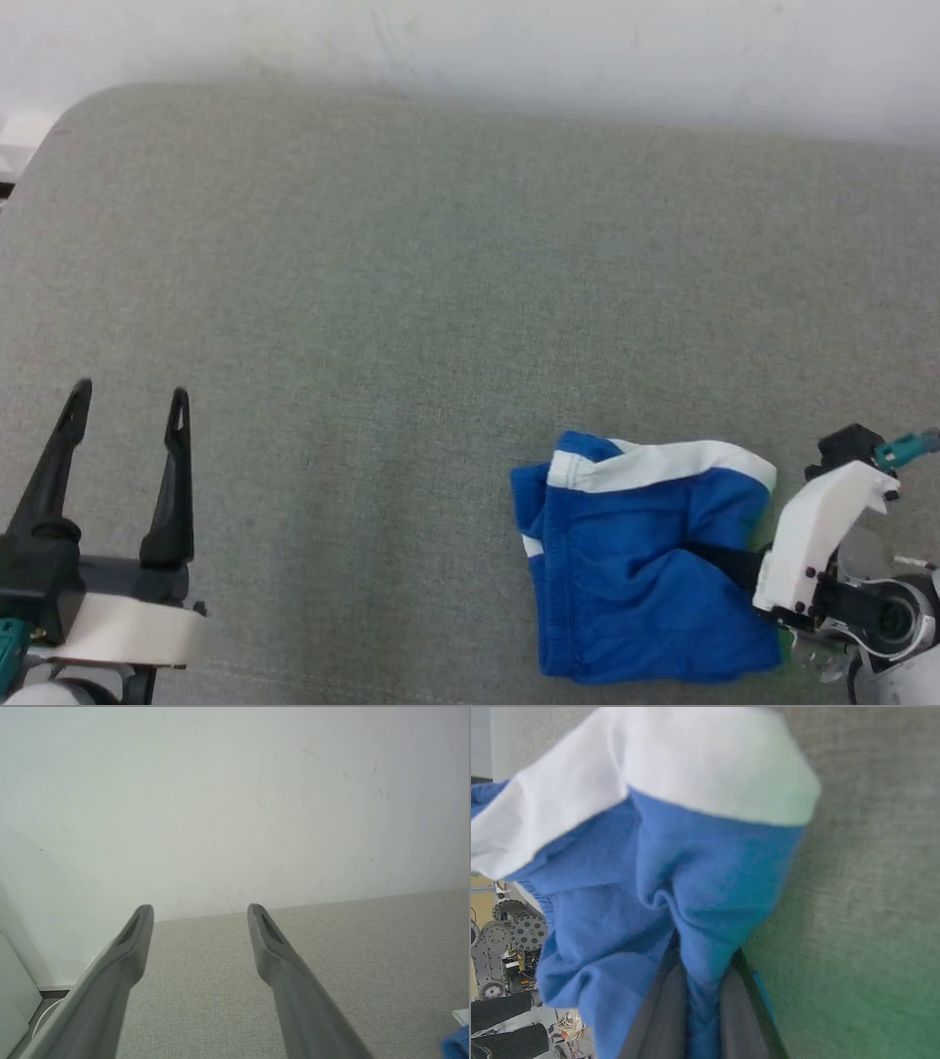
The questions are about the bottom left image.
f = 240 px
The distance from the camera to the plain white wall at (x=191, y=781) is 57.3 cm.
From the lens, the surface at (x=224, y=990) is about 32.8 cm away.
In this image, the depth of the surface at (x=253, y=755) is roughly 55.1 cm.
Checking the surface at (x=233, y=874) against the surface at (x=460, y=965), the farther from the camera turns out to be the surface at (x=233, y=874).
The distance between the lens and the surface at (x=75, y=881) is 68.3 cm.
